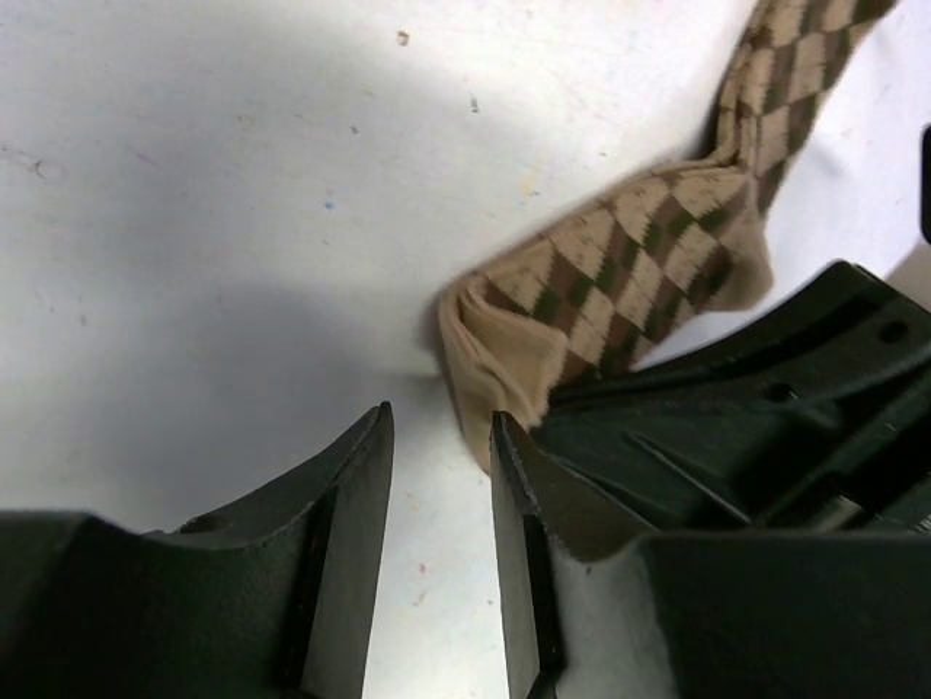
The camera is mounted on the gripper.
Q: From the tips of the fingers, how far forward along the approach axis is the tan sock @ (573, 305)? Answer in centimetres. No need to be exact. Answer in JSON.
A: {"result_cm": 5}
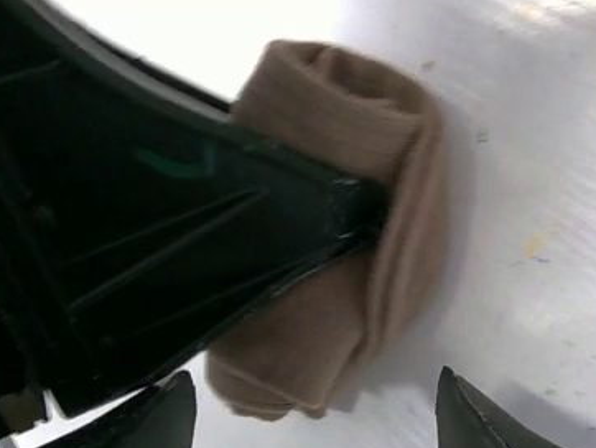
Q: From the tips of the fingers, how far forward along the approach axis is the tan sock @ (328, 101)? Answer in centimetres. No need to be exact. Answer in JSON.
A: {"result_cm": 4}
